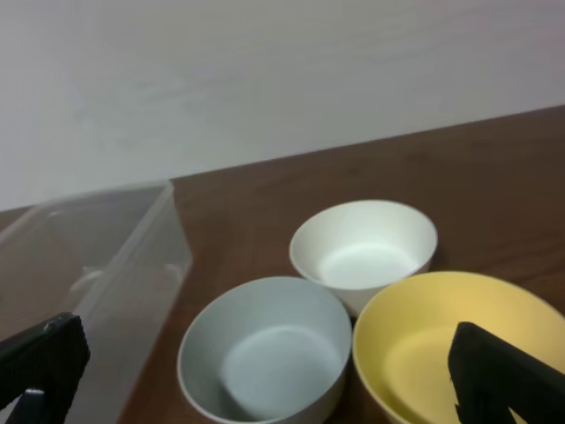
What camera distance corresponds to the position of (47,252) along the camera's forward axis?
0.414 metres

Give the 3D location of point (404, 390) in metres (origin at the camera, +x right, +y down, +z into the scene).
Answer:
(0.080, 0.118, 0.256)

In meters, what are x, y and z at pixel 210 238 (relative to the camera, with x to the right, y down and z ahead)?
(-0.090, 0.033, 0.472)

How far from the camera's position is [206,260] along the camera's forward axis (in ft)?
1.423

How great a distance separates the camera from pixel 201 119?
1.956ft

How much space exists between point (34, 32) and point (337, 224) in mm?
530

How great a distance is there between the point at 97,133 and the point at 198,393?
0.513m

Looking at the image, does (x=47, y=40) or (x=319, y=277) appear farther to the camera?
(x=47, y=40)

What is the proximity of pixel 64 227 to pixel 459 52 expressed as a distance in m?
0.549

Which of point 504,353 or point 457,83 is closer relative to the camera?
point 504,353

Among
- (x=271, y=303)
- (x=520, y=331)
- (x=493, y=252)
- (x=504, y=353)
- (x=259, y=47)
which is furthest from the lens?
(x=259, y=47)

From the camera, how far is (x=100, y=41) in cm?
54.1

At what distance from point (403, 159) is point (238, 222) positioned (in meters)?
0.237

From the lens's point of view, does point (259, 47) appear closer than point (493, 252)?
No

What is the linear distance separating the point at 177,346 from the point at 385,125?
1.404 feet

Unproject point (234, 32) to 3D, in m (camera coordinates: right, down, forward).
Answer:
(-0.066, -0.248, 0.523)

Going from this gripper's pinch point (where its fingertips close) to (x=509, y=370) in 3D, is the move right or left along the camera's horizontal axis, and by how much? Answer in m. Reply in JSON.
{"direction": "right", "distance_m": 0.047}

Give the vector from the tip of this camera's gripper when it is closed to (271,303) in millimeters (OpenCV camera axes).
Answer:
(-4, 41, 221)

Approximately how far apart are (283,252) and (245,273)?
0.047 meters

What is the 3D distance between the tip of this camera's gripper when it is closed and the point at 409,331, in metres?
0.217

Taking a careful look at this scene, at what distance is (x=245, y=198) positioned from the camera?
1.763 ft

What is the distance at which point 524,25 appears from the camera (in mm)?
496

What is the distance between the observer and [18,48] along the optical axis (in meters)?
0.556

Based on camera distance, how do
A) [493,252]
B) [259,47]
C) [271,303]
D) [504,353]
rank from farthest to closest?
[259,47] → [493,252] → [271,303] → [504,353]

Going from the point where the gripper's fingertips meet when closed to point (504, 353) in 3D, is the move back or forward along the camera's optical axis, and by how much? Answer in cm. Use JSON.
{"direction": "back", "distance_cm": 1.9}

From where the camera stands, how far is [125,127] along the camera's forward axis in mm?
614

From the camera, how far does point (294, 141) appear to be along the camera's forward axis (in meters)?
0.604
